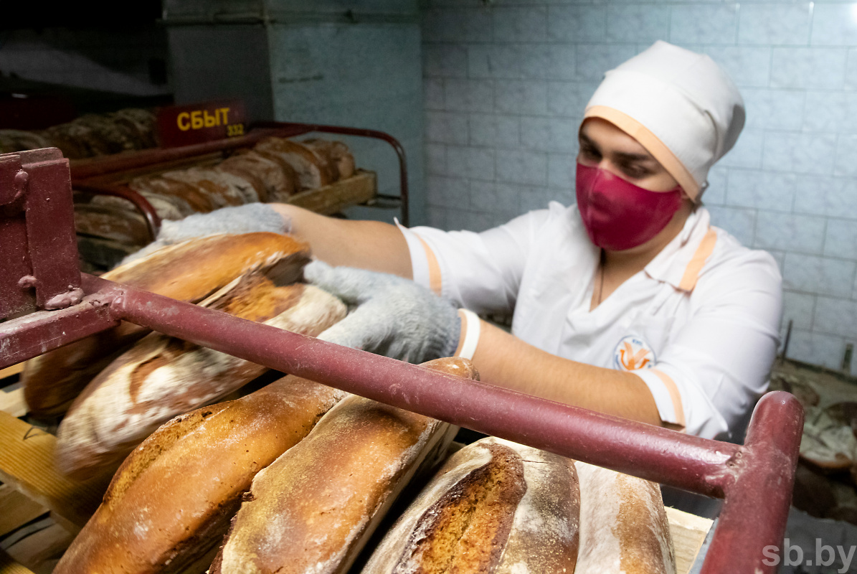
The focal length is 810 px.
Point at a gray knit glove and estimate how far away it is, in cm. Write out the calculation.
Pixel: (216, 226)
Opposite edges: (120, 263), (282, 215)
Size in pixels = √((282 - 120)² + (263 - 215)²) = 169 px
Physical size ≈ 18.7 cm
Depth = focal length × physical size / size in pixels = 810 × 18.7 / 169 = 89.6 cm
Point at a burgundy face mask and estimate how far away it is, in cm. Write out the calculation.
Pixel: (621, 209)
Opposite edges: (578, 196), (668, 222)
Size in pixels = √((668 - 578)² + (222 - 196)²) = 94 px
Physical size ≈ 14.6 cm
Depth = focal length × physical size / size in pixels = 810 × 14.6 / 94 = 125.8 cm
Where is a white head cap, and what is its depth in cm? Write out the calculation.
Pixel: (673, 109)
Opposite edges: (611, 69), (729, 148)
Size in pixels = √((729 - 611)² + (148 - 69)²) = 142 px
Physical size ≈ 21.3 cm
Depth = focal length × physical size / size in pixels = 810 × 21.3 / 142 = 121.5 cm
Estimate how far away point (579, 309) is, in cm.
140.0
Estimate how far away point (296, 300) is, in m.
0.736
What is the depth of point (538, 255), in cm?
145.0
